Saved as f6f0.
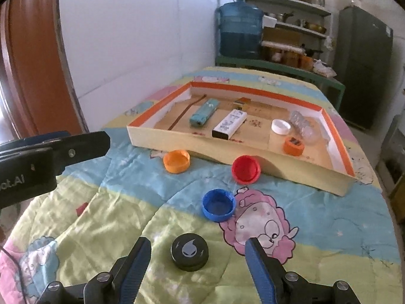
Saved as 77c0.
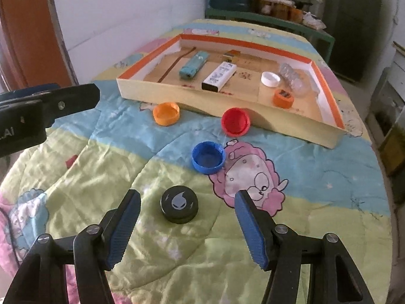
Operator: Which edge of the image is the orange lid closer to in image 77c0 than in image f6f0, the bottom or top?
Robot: Top.
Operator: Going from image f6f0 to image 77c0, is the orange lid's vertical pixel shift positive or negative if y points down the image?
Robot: Negative.
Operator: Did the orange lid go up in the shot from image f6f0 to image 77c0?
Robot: Yes.
